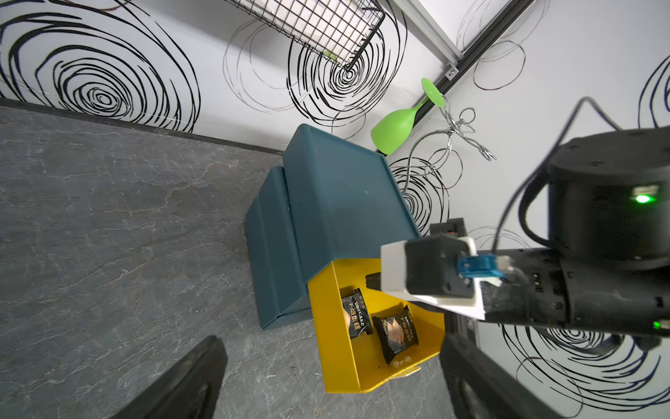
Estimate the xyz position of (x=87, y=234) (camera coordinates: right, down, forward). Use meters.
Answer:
(-0.333, 0.028, 0.317)

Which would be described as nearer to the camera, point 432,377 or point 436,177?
point 432,377

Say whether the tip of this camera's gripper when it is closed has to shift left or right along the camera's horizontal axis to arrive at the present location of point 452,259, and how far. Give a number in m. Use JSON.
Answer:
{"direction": "right", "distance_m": 0.072}

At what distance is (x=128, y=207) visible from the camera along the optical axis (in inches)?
14.32

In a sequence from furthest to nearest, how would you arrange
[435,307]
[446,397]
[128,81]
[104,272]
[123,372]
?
[446,397] > [128,81] > [104,272] > [123,372] > [435,307]

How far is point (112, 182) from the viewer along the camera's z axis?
36.8 cm

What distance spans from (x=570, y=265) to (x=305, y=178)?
0.261 meters

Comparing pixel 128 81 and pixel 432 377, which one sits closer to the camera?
pixel 128 81

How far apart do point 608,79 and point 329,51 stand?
0.610 metres

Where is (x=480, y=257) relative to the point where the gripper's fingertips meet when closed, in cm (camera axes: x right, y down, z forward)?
(9.0, -2.5, 4.8)

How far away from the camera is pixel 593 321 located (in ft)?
0.501

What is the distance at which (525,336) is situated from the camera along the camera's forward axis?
0.599 meters

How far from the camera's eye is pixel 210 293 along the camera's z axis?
1.197 ft

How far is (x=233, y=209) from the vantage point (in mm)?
468

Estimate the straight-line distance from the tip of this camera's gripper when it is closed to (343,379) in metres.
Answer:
0.160

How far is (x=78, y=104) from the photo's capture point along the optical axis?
0.411 meters

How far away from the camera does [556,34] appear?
55.4cm

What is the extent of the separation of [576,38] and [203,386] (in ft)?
2.812

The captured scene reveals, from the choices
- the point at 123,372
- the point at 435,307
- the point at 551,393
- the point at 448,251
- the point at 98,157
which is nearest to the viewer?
the point at 448,251

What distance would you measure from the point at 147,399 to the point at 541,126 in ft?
2.615

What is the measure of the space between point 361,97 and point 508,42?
1.328ft

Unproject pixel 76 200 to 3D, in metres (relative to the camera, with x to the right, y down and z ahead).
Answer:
(-0.362, -0.016, 0.330)

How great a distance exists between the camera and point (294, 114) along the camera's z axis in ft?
2.049

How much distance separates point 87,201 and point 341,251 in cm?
37.5

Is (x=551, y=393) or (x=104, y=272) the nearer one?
(x=104, y=272)

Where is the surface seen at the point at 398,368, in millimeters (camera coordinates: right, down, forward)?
(72, 162, 258)

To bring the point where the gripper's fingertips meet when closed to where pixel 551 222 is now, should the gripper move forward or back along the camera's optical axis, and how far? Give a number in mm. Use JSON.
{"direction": "forward", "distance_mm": 63}
